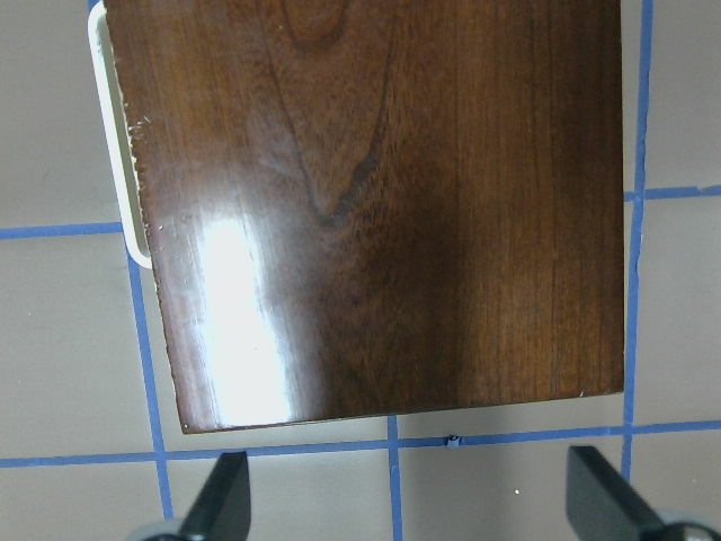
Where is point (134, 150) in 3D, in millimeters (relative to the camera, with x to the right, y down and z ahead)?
(-121, -65, 276)

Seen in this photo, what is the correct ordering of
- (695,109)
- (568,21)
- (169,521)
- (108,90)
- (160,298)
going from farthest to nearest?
1. (169,521)
2. (695,109)
3. (108,90)
4. (160,298)
5. (568,21)

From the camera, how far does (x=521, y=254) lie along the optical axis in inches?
11.30

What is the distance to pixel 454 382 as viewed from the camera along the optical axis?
0.991 feet

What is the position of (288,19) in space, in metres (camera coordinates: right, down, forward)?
(-0.038, -0.128, 0.264)

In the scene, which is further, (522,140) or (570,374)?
(570,374)

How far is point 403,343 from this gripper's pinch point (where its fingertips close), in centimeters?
13.9

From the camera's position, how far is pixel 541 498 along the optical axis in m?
0.551

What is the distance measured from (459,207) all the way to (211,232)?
13.5 centimetres

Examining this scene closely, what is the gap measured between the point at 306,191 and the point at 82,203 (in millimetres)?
320

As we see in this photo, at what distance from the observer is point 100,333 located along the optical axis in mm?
520

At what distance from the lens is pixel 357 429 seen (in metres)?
0.537

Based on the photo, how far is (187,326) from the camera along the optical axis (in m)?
0.295

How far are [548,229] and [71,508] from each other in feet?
1.852

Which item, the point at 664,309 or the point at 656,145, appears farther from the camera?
the point at 664,309

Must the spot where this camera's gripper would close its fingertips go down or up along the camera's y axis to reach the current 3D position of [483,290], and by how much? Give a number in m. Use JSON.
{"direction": "up", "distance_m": 0.048}

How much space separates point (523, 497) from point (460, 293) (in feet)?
1.188

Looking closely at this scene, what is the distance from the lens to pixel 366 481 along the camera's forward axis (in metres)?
0.548

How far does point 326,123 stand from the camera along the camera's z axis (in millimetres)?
274

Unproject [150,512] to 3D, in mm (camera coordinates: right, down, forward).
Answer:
(-227, 255, 556)

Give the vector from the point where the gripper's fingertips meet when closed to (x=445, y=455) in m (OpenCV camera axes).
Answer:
(0.073, 0.132, 0.381)

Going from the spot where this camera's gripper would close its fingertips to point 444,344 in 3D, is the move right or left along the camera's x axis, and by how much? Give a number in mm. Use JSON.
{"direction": "right", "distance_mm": 34}

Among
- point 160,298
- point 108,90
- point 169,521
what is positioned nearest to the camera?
point 160,298

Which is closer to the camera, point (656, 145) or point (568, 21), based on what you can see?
point (568, 21)

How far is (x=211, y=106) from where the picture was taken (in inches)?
10.71

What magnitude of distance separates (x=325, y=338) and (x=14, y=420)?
43.1 cm

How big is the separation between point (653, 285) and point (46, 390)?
614mm
